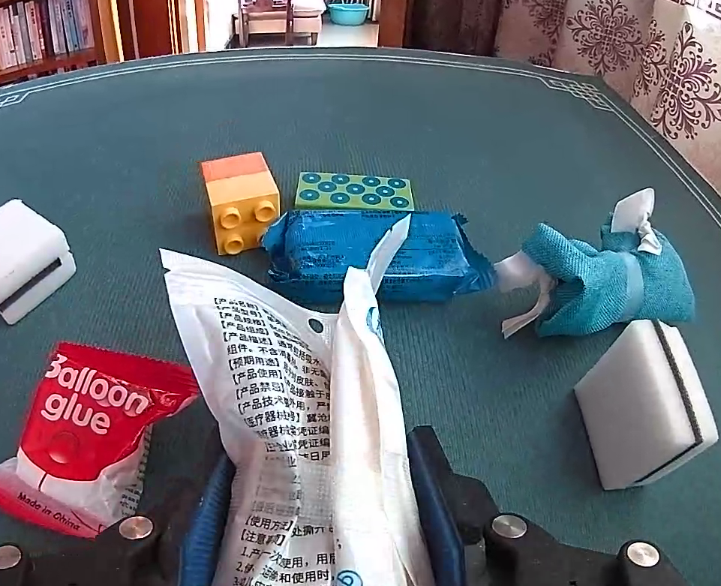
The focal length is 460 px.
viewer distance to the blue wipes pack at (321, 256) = 19 cm.
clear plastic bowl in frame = No.
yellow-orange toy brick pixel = (241, 211)
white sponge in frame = Yes.
